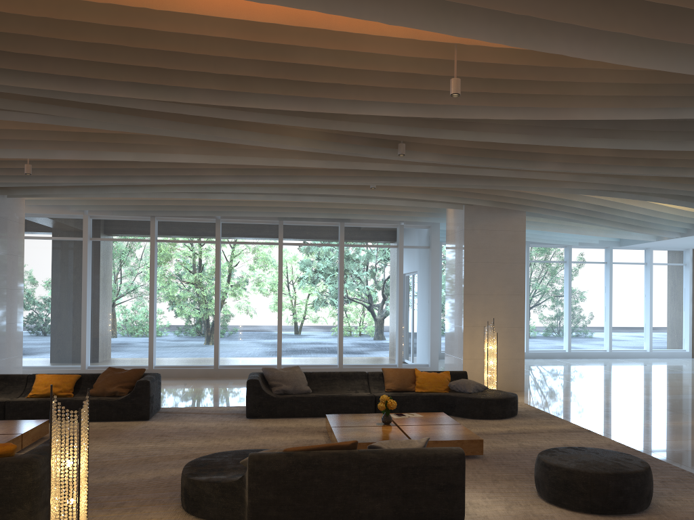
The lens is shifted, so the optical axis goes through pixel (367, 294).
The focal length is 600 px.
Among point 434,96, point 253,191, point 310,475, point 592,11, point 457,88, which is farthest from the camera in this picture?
point 253,191

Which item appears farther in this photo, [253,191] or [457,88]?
[253,191]

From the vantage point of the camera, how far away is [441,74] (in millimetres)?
5333

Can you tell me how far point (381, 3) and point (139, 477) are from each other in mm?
4703

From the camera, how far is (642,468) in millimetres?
5021

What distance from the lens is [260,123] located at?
6635 mm

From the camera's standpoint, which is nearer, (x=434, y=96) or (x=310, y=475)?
(x=310, y=475)

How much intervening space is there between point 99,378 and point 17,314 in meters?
3.62

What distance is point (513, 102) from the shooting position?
223 inches

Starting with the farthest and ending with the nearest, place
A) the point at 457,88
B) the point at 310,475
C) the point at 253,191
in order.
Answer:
1. the point at 253,191
2. the point at 457,88
3. the point at 310,475

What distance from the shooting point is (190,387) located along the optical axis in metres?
11.7

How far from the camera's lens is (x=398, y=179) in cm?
898

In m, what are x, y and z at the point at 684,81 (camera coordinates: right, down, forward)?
(2.87, -1.94, 5.46)

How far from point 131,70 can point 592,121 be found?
4719mm

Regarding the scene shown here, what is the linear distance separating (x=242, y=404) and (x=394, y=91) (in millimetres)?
6151

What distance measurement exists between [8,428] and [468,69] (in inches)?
250

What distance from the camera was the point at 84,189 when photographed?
10.2m

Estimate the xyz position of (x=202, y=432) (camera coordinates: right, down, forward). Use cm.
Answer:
(-213, 178, 776)

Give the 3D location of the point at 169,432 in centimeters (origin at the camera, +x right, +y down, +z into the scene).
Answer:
(-254, 178, 771)

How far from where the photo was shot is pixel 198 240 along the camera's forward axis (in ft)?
43.9

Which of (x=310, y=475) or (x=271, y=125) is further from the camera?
(x=271, y=125)

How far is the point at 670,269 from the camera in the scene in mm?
19382

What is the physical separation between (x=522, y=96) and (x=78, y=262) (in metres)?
10.7
